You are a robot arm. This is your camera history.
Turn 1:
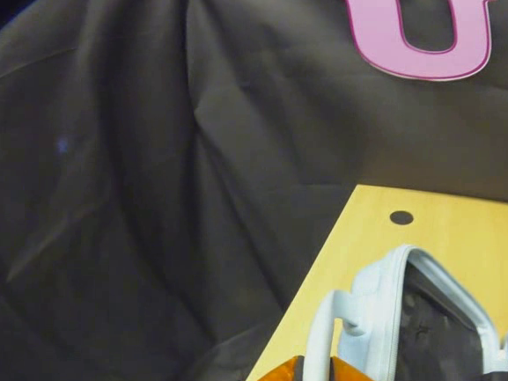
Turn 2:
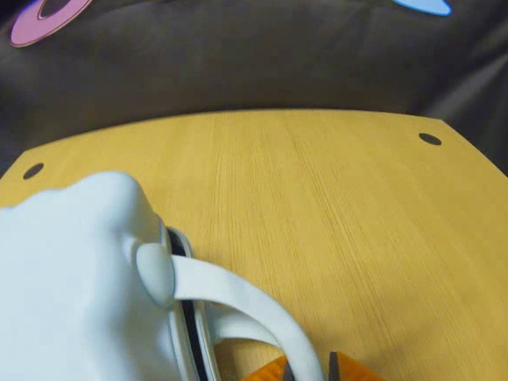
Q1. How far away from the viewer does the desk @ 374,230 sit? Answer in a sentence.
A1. From where the picture was taken, the desk @ 374,230 is about 12.3 inches away.

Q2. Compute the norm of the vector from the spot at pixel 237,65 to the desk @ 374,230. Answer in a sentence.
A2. The actual distance between the spot at pixel 237,65 and the desk @ 374,230 is close to 18.2 inches.

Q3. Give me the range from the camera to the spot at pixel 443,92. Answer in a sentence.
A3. Seen from the camera, the spot at pixel 443,92 lies at a depth of 22.5 inches.

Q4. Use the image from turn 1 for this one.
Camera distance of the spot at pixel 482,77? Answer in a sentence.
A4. The image puts the spot at pixel 482,77 at a depth of 15.9 inches.

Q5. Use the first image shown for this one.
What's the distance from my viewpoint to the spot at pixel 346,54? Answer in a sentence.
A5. The distance from the camera to the spot at pixel 346,54 is 21.6 inches.

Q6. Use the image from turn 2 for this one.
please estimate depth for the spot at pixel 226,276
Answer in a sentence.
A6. In camera coordinates, the spot at pixel 226,276 has a depth of 5.7 inches.

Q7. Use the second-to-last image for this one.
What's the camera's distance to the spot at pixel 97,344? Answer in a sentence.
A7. The camera sees the spot at pixel 97,344 at a depth of 19.7 inches.

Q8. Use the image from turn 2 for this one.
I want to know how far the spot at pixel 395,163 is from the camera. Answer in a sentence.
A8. The camera sees the spot at pixel 395,163 at a depth of 17.3 inches.

